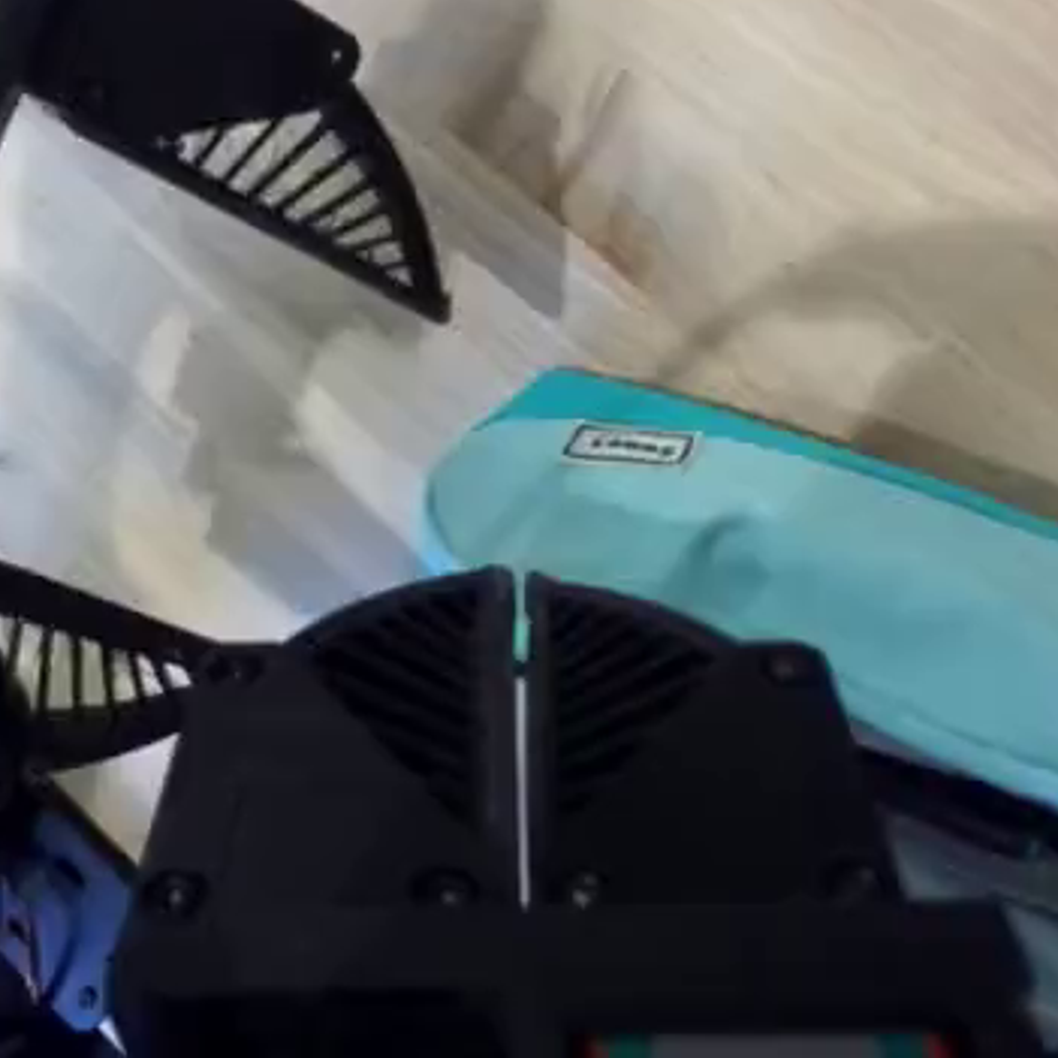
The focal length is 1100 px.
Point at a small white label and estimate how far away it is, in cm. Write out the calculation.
Location: (604, 441)
Endpoints: (571, 440), (691, 450)
Span in the image = sqrt((691 - 571)^2 + (450 - 440)^2) = 120 px
True span ≈ 3.2 cm
Depth = focal length * true span / span in the image = 1100 * 3.2 / 120 = 29.3 cm
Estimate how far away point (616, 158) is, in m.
0.324
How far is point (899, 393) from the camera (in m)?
0.308
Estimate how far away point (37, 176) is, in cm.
38.8
